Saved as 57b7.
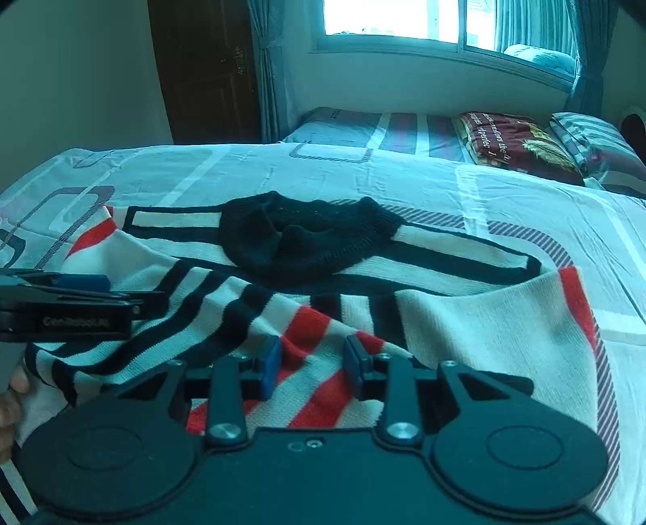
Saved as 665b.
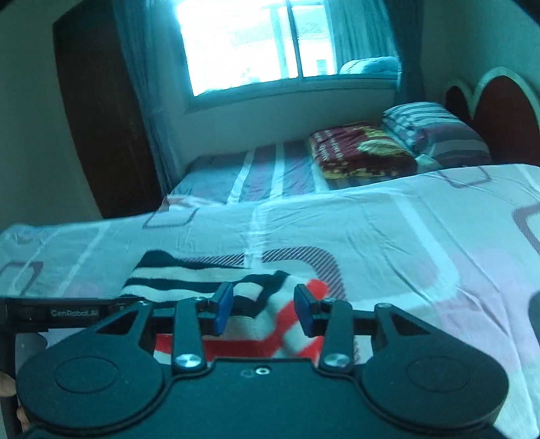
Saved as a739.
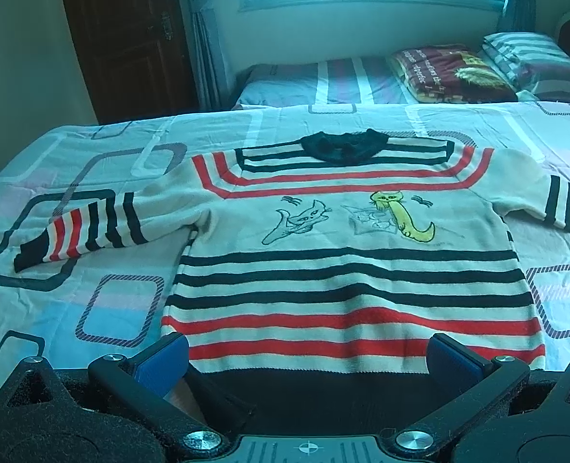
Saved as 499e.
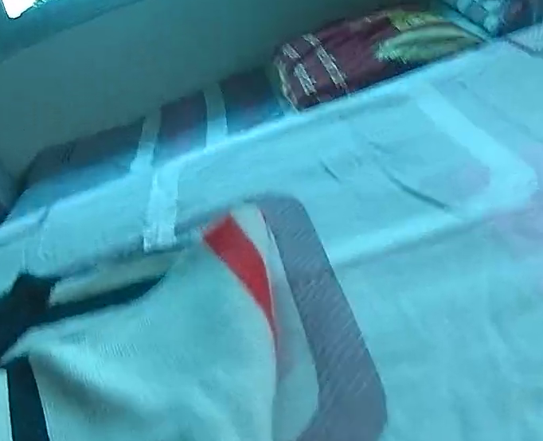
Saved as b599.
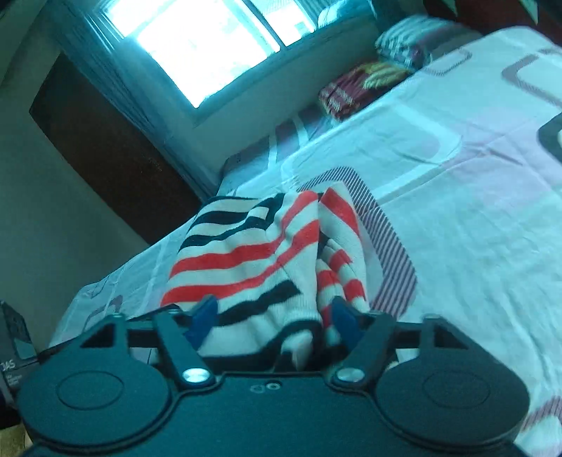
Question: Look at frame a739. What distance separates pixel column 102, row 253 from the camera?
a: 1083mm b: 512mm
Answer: b: 512mm

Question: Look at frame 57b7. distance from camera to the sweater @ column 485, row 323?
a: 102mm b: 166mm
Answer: b: 166mm

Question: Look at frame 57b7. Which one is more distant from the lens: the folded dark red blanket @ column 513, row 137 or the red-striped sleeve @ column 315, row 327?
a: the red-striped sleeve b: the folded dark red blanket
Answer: b: the folded dark red blanket

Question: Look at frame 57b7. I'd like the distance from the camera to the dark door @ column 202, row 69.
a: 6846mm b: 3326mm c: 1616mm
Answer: c: 1616mm

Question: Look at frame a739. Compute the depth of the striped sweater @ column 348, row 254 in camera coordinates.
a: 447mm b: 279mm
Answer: a: 447mm

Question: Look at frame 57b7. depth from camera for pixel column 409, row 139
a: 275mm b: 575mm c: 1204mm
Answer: c: 1204mm

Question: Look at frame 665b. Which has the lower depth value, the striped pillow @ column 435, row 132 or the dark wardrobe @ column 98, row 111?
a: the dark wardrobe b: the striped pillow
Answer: b: the striped pillow

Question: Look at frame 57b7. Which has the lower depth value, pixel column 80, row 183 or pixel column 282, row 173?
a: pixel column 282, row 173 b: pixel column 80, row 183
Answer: a: pixel column 282, row 173

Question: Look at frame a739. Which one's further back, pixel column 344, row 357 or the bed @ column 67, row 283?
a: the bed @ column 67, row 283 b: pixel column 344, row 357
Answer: a: the bed @ column 67, row 283

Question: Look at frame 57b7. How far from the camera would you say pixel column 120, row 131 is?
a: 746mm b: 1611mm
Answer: b: 1611mm

